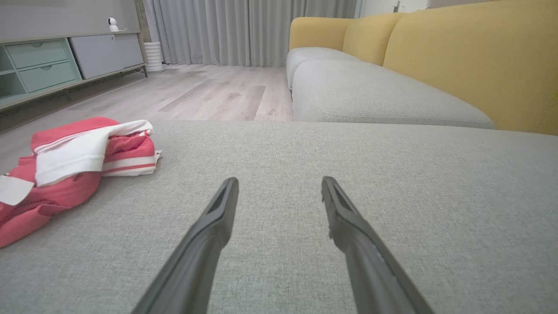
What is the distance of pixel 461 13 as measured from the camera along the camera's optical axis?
817 mm

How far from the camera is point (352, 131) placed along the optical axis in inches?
14.51

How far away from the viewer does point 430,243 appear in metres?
0.177

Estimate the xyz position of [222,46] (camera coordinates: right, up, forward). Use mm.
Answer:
(-875, 1869, 3288)

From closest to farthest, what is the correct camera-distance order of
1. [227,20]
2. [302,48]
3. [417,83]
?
1. [417,83]
2. [302,48]
3. [227,20]

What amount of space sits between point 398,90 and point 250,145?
613 mm

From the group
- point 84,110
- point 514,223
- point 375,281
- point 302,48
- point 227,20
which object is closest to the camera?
point 375,281

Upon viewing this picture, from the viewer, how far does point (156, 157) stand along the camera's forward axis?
0.904 ft

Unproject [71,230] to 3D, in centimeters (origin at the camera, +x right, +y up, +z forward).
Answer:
(-19.1, -5.9, 18.7)

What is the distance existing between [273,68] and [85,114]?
8.028 feet

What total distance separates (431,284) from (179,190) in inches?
9.44

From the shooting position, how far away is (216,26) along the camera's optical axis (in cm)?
314.7

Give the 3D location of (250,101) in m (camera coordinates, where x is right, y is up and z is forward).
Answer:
(-0.238, 0.538, 1.767)

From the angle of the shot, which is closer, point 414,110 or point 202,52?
point 414,110

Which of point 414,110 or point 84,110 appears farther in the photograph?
point 84,110

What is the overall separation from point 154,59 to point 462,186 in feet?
11.015

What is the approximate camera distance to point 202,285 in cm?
6.4

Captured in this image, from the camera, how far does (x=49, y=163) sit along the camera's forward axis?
0.203m

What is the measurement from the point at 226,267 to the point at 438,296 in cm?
15.3

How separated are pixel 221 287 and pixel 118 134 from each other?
213mm

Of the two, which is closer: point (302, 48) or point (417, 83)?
point (417, 83)

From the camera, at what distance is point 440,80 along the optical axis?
0.889m

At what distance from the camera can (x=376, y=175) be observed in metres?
0.249
